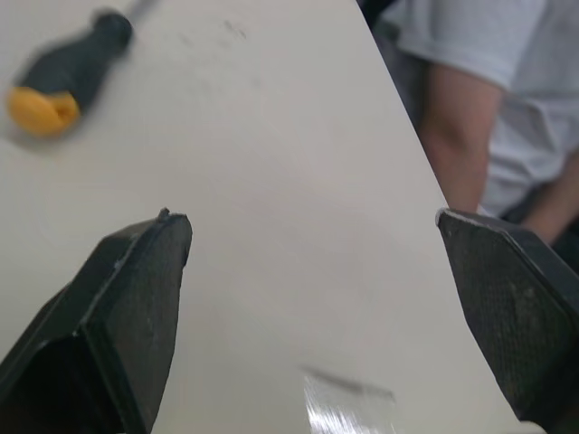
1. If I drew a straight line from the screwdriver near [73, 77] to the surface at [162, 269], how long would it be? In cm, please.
13.6 centimeters.
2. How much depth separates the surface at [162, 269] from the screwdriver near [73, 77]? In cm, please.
8.6 centimeters.
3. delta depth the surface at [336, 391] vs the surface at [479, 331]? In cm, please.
5.7 centimeters.
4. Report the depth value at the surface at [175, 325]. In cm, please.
8.5 centimeters.
